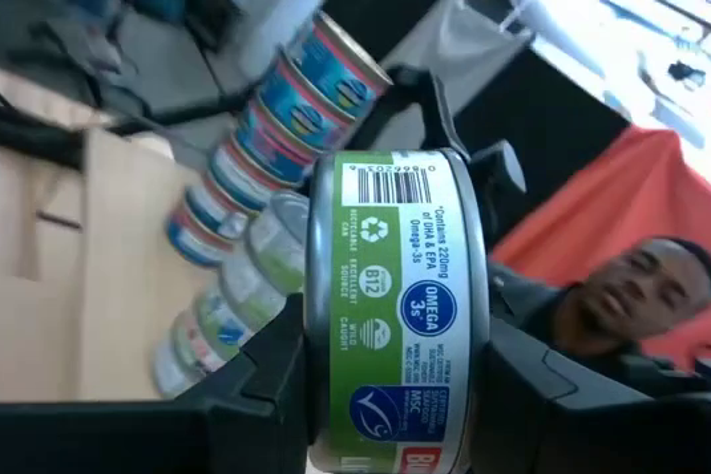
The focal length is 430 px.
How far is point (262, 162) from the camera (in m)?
0.373
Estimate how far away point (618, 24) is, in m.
3.196
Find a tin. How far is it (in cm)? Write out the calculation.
Position in the image: (396, 316)
Endpoints: (304, 313), (488, 313)
Size in pixels = 488 - 304 = 184 px
Real size: about 3.4 cm
Distance = focal length * real size / size in pixels = 430 * 3.4 / 184 = 7.9 cm
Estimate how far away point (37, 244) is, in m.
0.500
